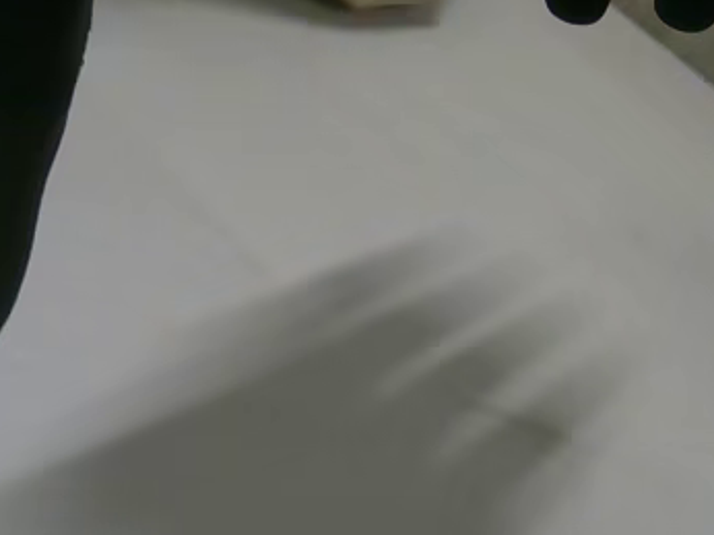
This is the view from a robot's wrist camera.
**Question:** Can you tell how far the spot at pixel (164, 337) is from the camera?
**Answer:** 20.7 centimetres

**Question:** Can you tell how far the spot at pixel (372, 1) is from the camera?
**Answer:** 42.5 centimetres

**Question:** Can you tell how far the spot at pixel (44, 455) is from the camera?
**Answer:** 17.7 centimetres

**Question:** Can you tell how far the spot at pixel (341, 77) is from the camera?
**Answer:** 35.5 centimetres

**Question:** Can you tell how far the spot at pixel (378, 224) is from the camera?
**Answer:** 27.9 centimetres

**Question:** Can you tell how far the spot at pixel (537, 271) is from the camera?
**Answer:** 29.9 centimetres

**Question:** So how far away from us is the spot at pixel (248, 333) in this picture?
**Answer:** 21.9 centimetres

